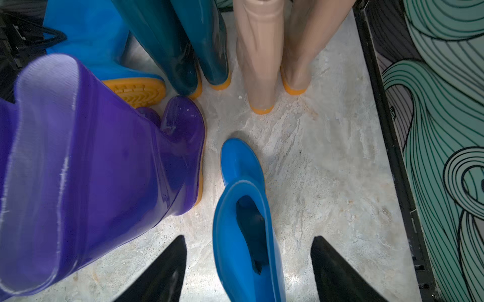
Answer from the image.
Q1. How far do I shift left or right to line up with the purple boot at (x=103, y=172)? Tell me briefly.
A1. Close to 121 mm to the left.

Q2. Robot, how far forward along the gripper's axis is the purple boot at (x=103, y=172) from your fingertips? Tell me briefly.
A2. 56 mm in the pointing direction.

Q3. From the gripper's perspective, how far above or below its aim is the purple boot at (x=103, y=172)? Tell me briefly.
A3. Just 8 mm up.

